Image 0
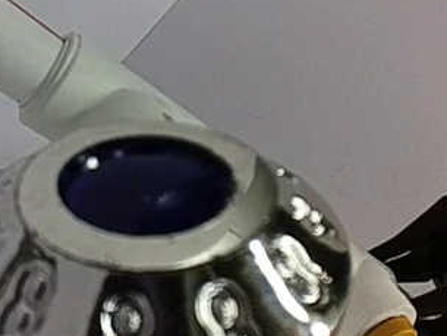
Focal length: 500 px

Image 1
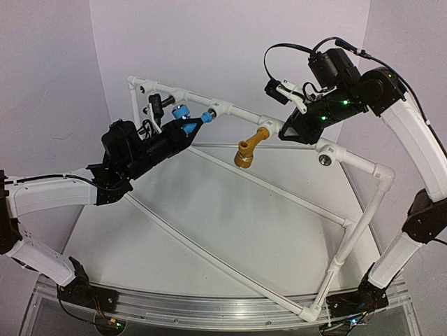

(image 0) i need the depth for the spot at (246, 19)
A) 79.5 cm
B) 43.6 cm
A
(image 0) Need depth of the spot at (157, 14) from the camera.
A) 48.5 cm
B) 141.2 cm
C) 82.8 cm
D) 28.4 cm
C
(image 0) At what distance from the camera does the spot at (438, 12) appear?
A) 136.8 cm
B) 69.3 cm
B
